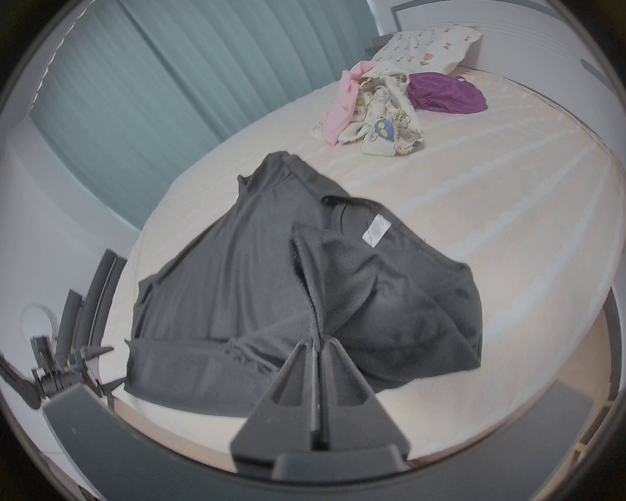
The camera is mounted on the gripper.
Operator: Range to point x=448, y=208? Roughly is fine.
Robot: About 6 in.
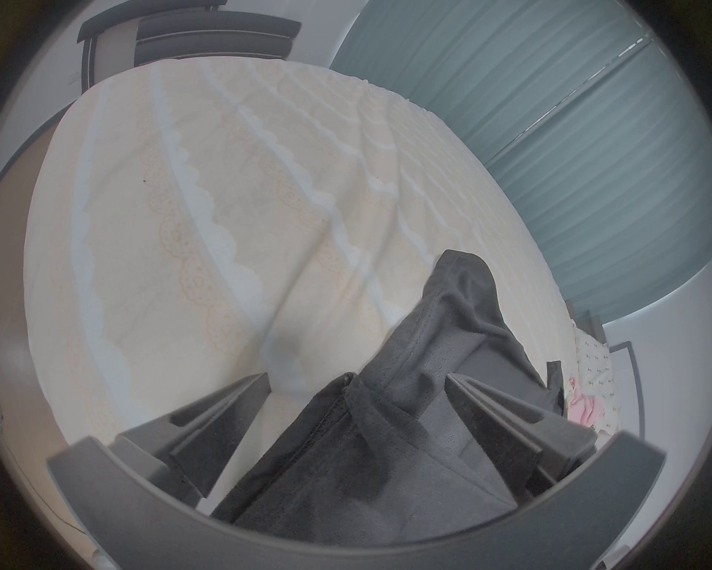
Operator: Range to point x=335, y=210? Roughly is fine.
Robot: About 5 in.
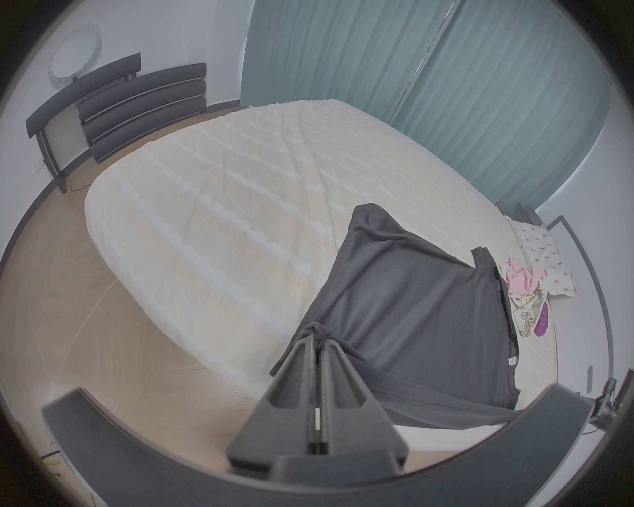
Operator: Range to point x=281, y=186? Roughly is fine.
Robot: About 12 in.
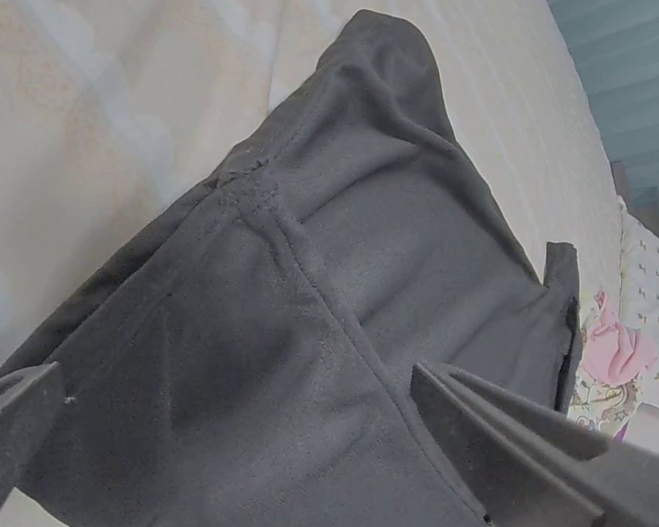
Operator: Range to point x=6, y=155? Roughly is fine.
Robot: About 3 in.
